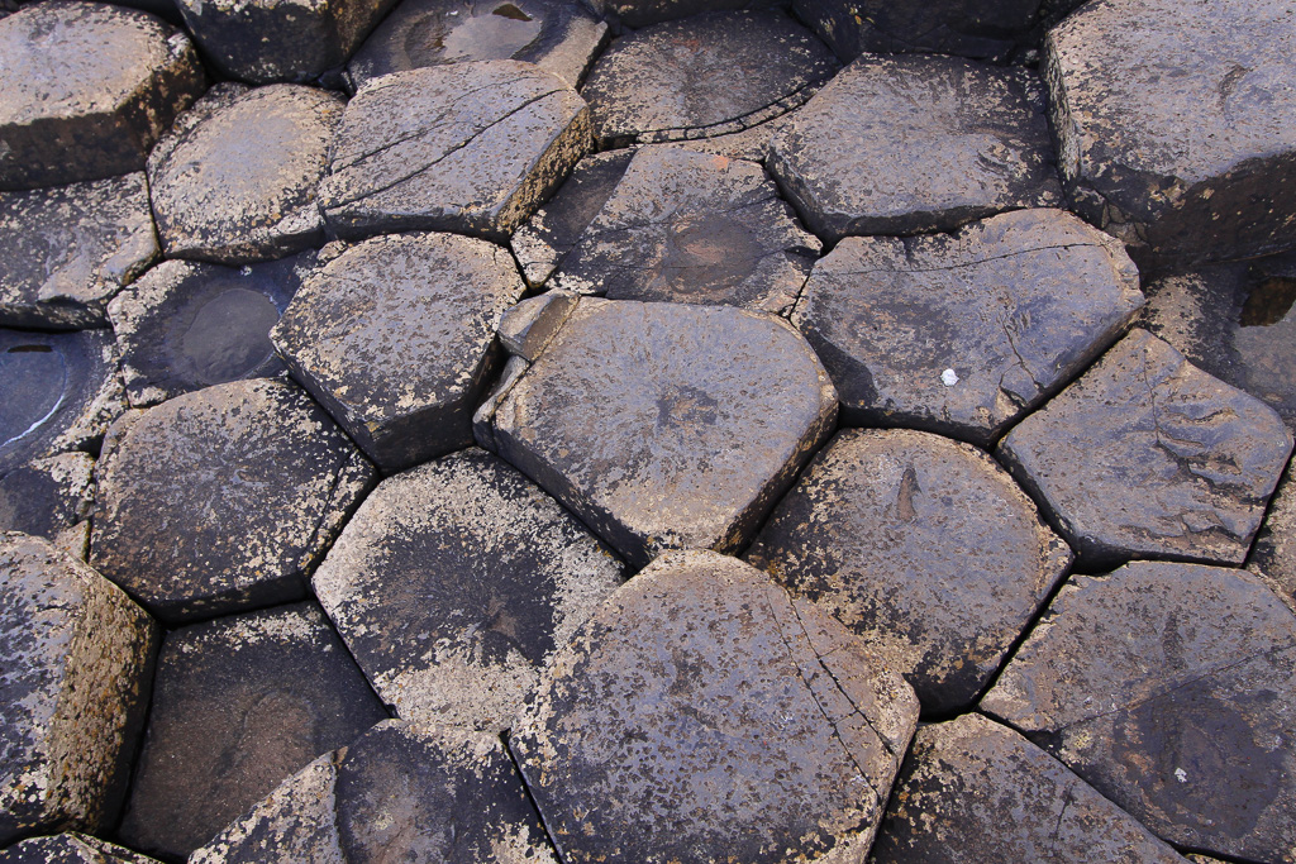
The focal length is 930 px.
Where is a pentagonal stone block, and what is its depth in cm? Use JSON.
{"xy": [666, 420], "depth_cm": 116.8}
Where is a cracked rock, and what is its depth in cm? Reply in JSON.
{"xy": [966, 319], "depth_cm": 124.9}
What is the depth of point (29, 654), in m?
1.034
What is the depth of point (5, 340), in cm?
156.2
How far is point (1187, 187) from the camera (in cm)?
124.0
